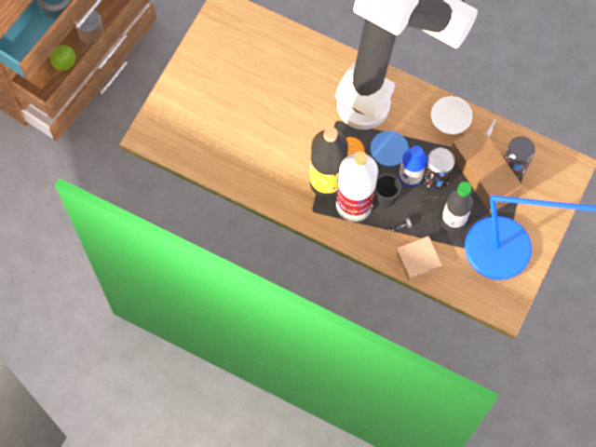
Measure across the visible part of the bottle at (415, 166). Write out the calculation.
Actual span ≈ 5.7 cm
Opposite edges: (401, 163), (424, 168)
Span in pixels = √((424 − 401)² + (168 − 163)²) = 24 px
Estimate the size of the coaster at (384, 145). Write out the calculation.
Actual span ≈ 8.5 cm
Opposite edges: (373, 139), (402, 155)
Span in pixels = √((402 − 373)² + (155 − 139)²) = 33 px
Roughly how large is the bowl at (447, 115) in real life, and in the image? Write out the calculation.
Actual span ≈ 10.2 cm
Opposite edges: (431, 115), (471, 115)
Span in pixels = 471 − 431 = 40 px
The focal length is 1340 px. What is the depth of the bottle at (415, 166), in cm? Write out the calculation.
Depth = focal length × actual span ÷ span in pixels = 1340 × 5.7 ÷ 24 = 318.2 cm
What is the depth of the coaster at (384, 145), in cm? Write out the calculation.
Depth = focal length × actual span ÷ span in pixels = 1340 × 8.5 ÷ 33 = 345.2 cm
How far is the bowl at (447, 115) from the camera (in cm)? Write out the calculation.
Depth = focal length × actual span ÷ span in pixels = 1340 × 10.2 ÷ 40 = 341.7 cm
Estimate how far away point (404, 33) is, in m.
4.50
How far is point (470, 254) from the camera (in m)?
3.29
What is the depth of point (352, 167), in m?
3.08
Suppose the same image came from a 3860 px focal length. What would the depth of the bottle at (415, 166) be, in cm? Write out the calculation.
Depth = focal length × actual span ÷ span in pixels = 3860 × 5.7 ÷ 24 = 916.8 cm
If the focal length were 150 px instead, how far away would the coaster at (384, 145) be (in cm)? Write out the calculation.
Depth = focal length × actual span ÷ span in pixels = 150 × 8.5 ÷ 33 = 38.6 cm
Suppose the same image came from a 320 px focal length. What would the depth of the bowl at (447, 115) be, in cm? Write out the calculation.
Depth = focal length × actual span ÷ span in pixels = 320 × 10.2 ÷ 40 = 81.6 cm
